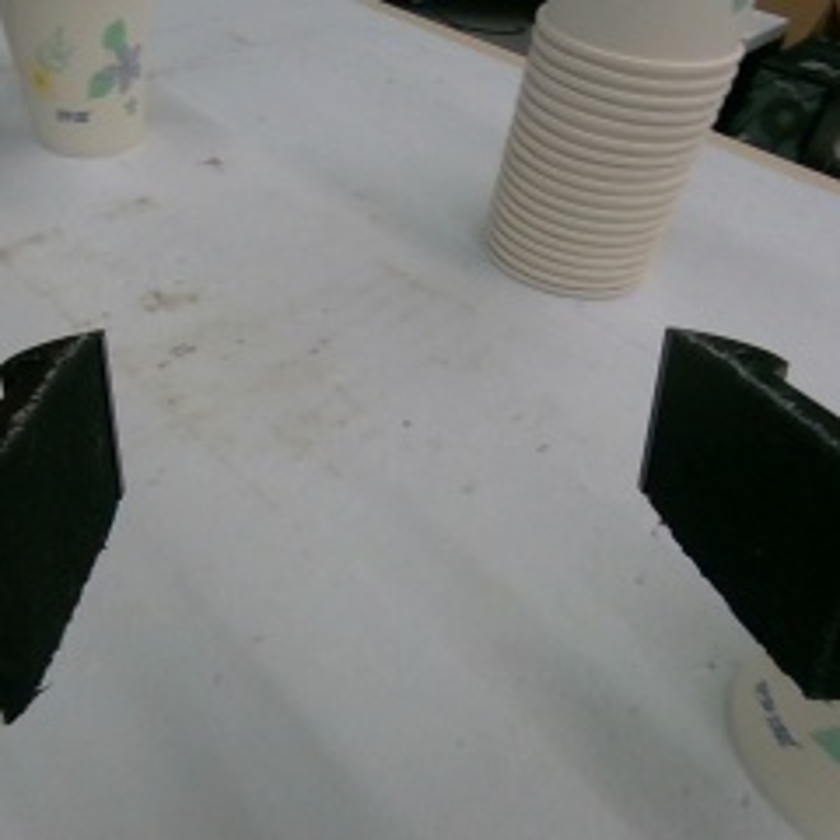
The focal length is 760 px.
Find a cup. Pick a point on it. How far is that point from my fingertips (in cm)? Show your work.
Where the fingertips would meet: at (381, 463), depth ≈ 11.2 cm
Cup: at (78, 40), depth ≈ 32.8 cm
Ahead = object depth − fingertip depth = 32.8 − 11.2 = 21.6 cm
Right of the fingertips ≈ -11.4 cm
Down from the fingertips ≈ -17.1 cm
Straight-line distance = √(ahead² + right² + down²) = √(21.6² + (-11.4)² + (-17.1)²) = 29.8 cm
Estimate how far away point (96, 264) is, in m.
0.30
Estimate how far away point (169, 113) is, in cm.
40.8
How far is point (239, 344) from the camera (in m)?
0.27
